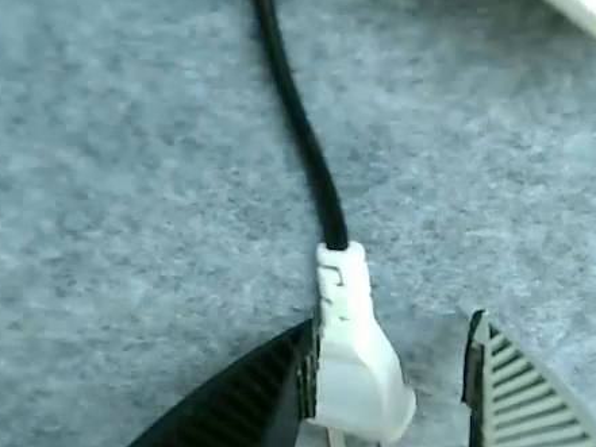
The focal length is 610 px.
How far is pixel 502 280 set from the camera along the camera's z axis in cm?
12.2

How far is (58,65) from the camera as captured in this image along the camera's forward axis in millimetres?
101

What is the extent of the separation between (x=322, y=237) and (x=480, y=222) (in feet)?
0.100

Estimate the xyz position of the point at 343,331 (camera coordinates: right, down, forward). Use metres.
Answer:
(0.009, 0.022, 0.123)

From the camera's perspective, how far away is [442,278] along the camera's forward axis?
12.1 centimetres

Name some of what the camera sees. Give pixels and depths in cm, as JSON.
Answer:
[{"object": "white plug", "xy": [354, 369], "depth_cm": 12.5}]

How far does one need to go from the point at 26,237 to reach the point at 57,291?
13 millimetres

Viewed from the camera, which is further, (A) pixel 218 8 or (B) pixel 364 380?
(B) pixel 364 380

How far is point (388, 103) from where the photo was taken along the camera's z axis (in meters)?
0.103

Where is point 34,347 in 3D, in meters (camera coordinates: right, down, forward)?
(-0.054, 0.026, 0.129)

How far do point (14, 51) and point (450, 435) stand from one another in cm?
12.0

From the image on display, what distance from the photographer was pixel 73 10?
0.097 m

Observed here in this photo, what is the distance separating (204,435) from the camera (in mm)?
94

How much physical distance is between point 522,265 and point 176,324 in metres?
0.071

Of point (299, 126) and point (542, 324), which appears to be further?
point (542, 324)

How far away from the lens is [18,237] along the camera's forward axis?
116 millimetres

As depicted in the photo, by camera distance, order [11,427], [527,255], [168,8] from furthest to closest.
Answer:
[11,427], [527,255], [168,8]

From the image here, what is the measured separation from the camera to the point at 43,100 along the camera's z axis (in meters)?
0.103
